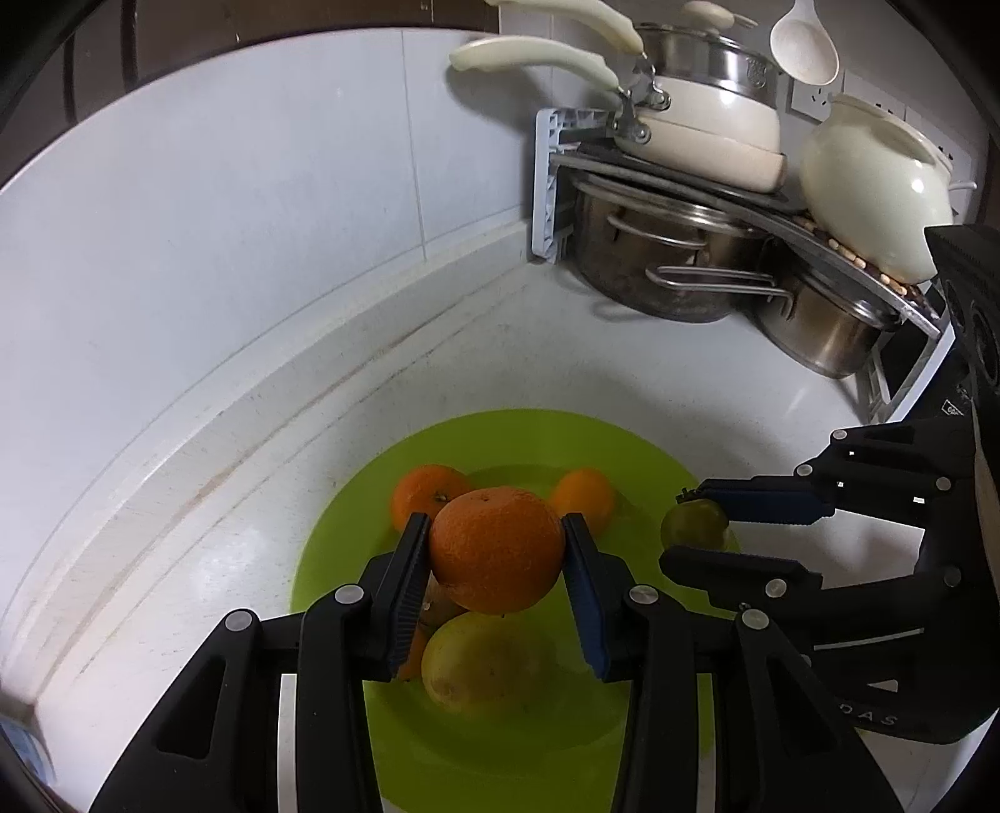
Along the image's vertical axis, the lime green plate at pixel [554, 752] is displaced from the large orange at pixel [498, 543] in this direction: down.
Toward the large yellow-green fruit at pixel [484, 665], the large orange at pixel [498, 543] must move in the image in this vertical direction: down.
